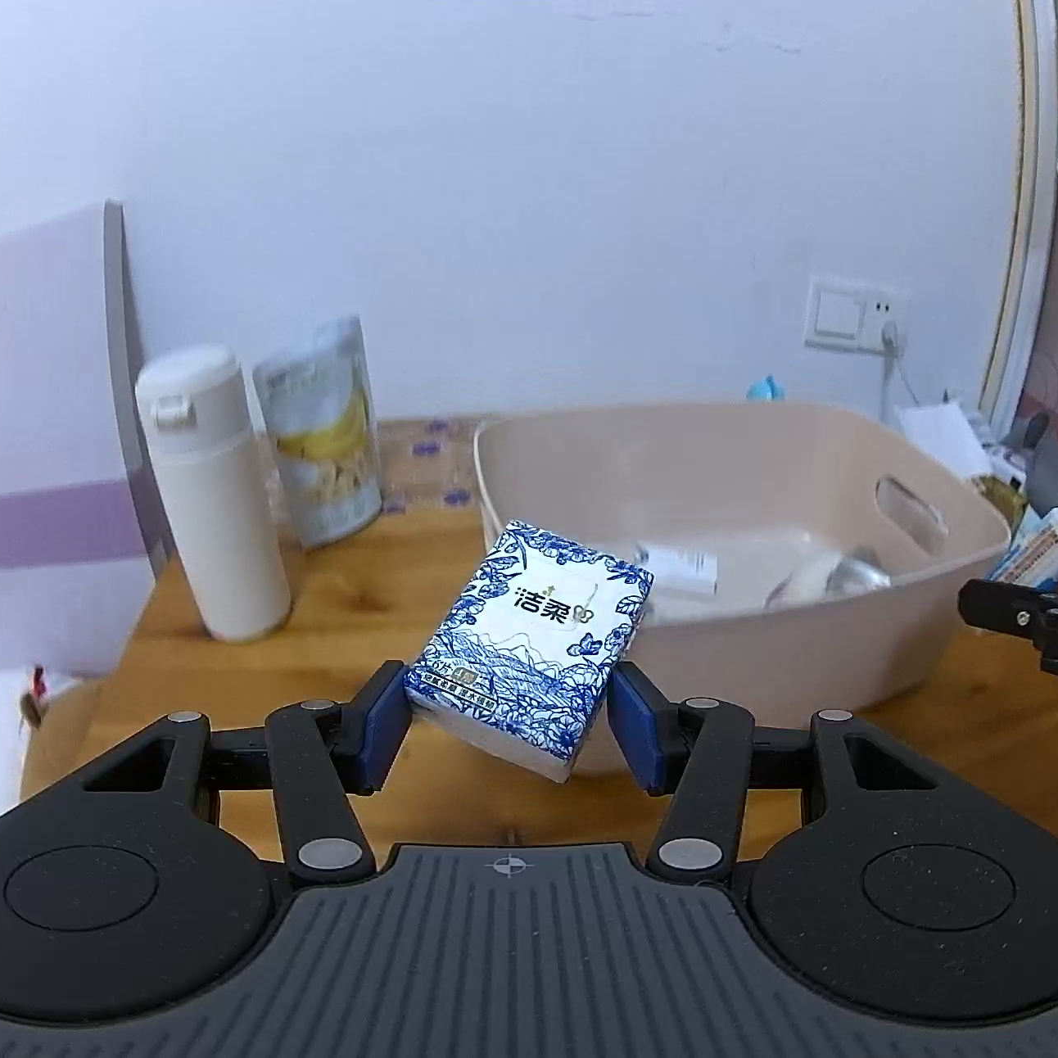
If you stood opposite the camera facing the lens, which side is the beige plastic basket near (760,486) on, right or left?
A: right
B: left
B: left
If a robot sorting these two by position mixed up its rule and ordered them left-to-right instead of right-to-left, which comes first, the white flask or the blue-and-white floral tissue pack?
A: the blue-and-white floral tissue pack
B: the white flask
B: the white flask
Compared with the spot now at the image centre, does the beige plastic basket near (760,486) slip out of the picture earlier or later when the camera turns left?
A: earlier
B: later
A: earlier
If you index the photo as a matrix with rows counted from the top, does the white flask sit in a later row than the blue-and-white floral tissue pack?
A: yes
B: no
B: no
Between the blue-and-white floral tissue pack and the white flask, which has the smaller pixel column number, counting from the image's left edge: the white flask or the blue-and-white floral tissue pack?
A: the white flask
B: the blue-and-white floral tissue pack
A: the white flask
